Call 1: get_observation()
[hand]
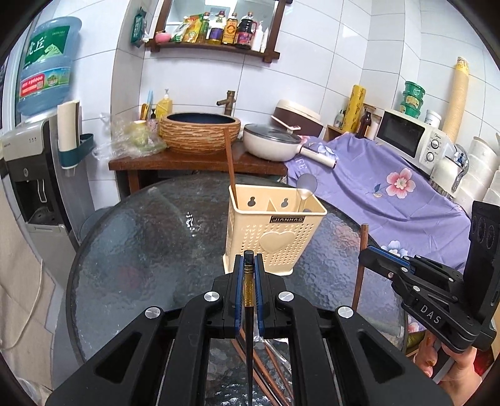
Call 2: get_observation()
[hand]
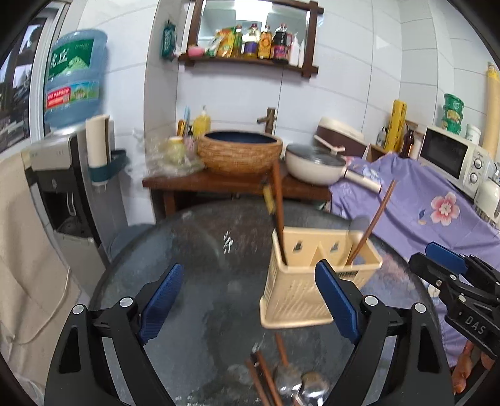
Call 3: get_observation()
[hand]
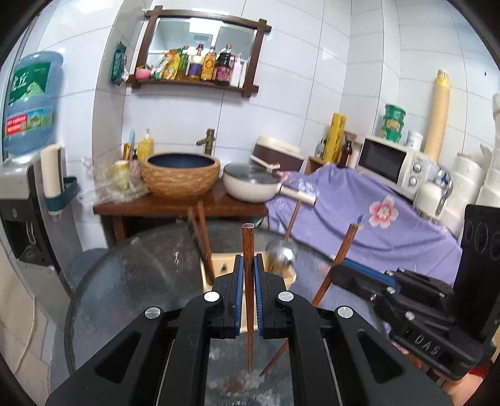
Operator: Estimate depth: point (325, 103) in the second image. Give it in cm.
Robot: 96.8 cm
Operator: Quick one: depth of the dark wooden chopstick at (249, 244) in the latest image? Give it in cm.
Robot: 11.7 cm
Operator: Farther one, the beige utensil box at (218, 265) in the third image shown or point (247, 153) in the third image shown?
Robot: point (247, 153) in the third image shown
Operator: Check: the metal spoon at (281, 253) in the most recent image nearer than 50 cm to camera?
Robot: yes
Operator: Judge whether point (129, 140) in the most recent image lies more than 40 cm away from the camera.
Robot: yes
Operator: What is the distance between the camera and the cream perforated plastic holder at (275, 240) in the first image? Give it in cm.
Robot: 28.6 cm
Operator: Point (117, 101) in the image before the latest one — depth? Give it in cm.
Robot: 55.5 cm
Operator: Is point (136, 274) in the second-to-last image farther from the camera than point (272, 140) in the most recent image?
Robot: no
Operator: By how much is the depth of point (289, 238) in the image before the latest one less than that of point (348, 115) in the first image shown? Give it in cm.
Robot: 80.8 cm
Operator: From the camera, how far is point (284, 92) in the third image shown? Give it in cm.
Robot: 107.9 cm
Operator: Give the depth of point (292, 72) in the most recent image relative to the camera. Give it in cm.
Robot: 101.7 cm
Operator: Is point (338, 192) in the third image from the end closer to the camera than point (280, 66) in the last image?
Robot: yes
